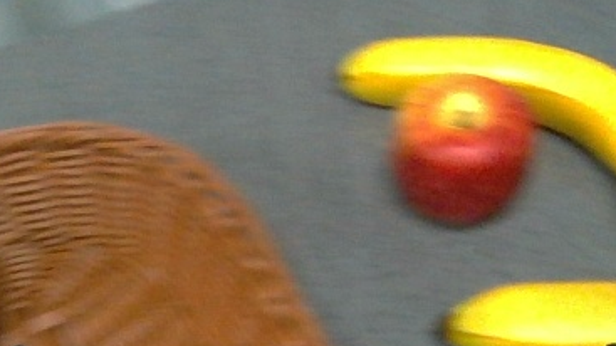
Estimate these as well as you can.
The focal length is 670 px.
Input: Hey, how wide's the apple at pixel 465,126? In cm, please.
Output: ~6.2 centimetres
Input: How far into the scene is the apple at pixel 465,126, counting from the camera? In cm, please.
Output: ~30.9 centimetres
